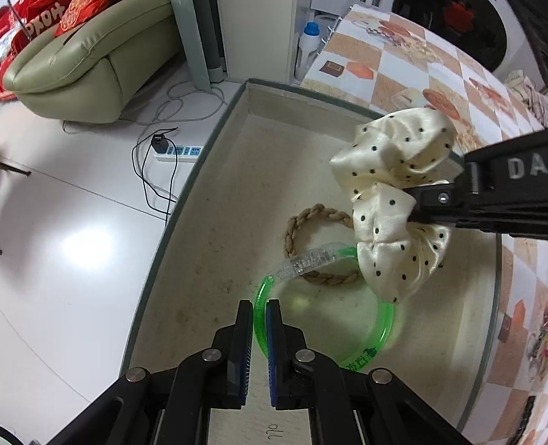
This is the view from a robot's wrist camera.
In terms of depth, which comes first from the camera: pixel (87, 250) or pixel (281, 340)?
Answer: Pixel (281, 340)
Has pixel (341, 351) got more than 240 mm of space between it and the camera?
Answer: No
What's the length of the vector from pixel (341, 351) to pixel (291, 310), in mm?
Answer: 39 mm
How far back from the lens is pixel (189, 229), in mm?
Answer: 133 mm
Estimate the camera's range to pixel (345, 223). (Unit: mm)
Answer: 148 mm
